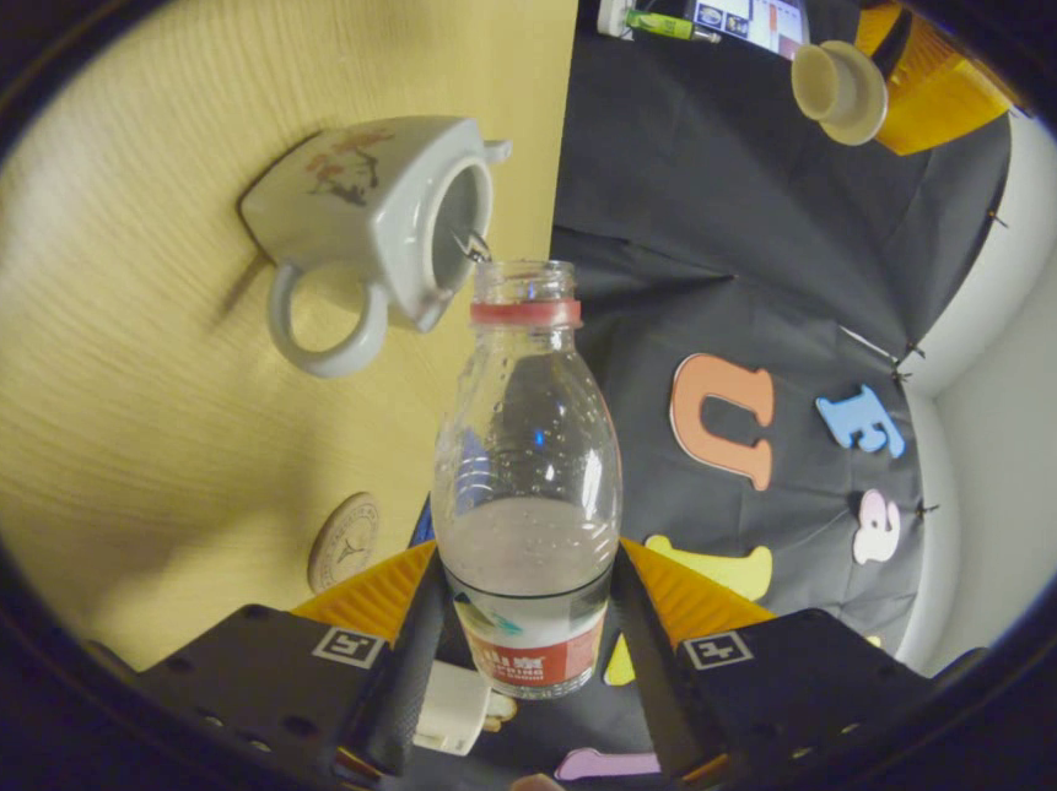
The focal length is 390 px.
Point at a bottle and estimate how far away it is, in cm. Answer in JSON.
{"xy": [524, 499], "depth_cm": 10.0}
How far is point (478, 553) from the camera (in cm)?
10.3
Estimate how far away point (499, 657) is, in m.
0.111
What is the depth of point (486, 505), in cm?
10.2
